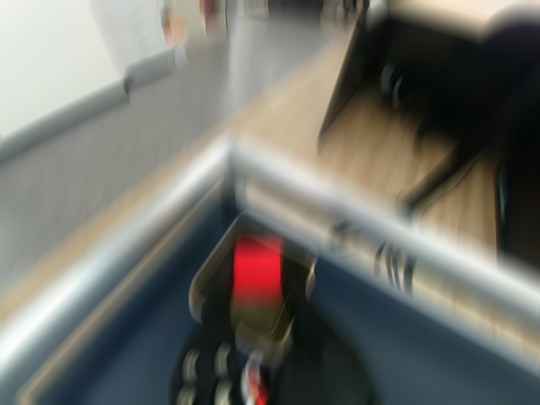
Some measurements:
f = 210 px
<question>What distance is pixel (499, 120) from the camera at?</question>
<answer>roughly 11.9 inches</answer>
